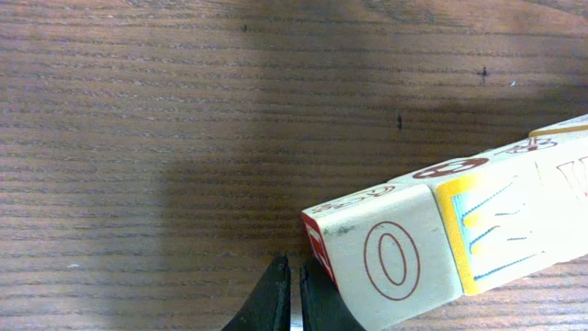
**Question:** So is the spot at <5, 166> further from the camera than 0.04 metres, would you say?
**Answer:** Yes.

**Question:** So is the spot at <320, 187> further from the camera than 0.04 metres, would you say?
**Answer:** Yes.

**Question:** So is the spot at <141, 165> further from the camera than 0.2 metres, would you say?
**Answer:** No.

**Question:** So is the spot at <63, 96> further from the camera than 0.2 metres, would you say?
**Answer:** No.

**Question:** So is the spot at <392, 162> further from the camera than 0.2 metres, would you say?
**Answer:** No.

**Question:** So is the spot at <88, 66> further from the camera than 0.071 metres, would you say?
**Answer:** Yes.

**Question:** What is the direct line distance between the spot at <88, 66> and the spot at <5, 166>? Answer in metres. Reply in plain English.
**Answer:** Roughly 0.039 metres in a straight line.

